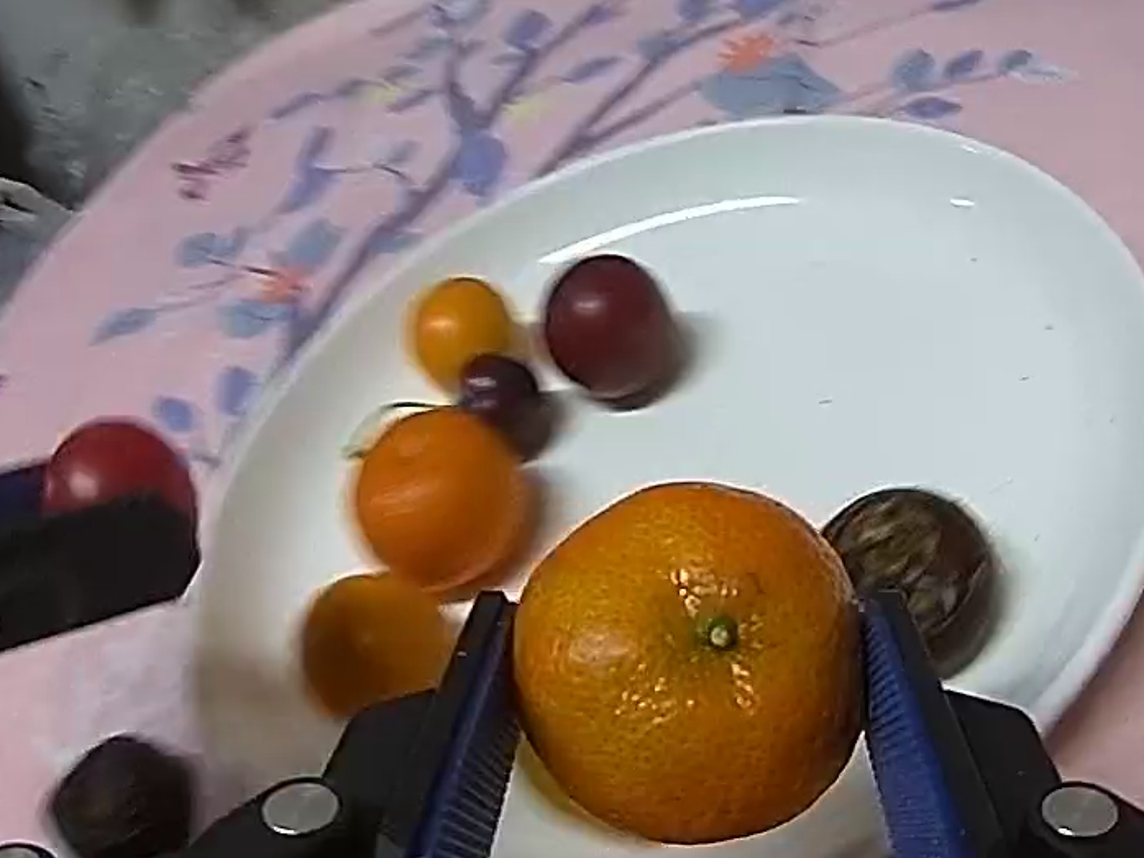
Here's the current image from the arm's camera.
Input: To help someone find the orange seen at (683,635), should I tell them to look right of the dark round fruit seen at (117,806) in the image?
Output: yes
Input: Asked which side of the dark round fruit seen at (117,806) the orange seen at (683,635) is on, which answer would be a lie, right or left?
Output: left
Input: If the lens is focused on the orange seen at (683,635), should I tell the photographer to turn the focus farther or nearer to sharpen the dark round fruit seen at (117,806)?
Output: farther
